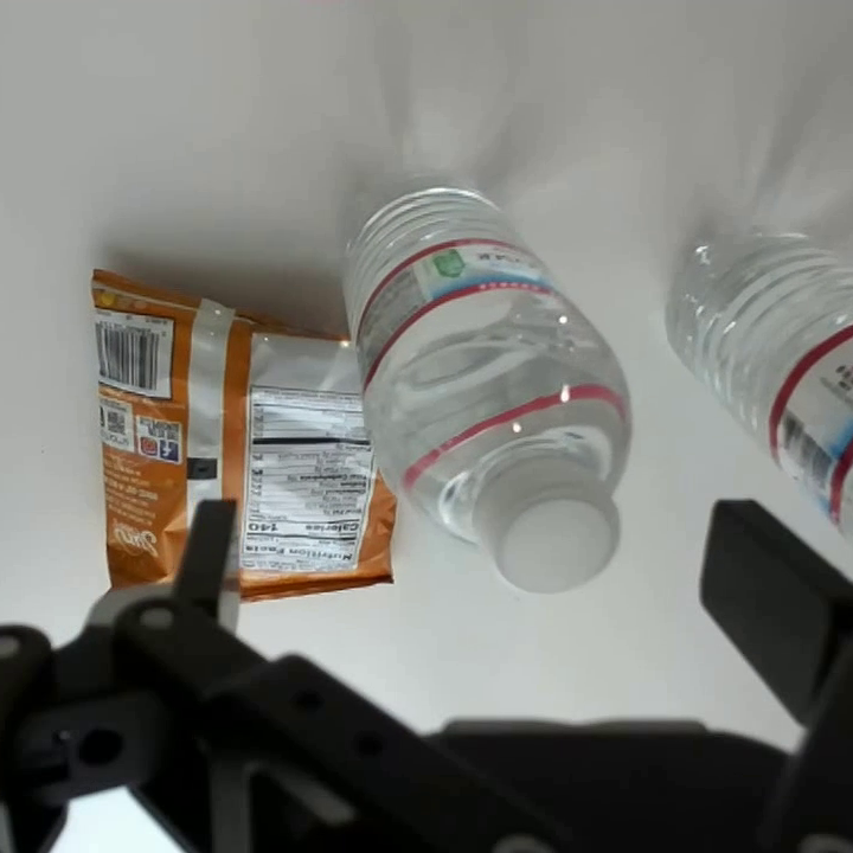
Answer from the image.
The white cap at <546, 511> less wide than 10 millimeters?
Nope.
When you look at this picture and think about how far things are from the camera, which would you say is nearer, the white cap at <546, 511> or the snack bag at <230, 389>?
white cap
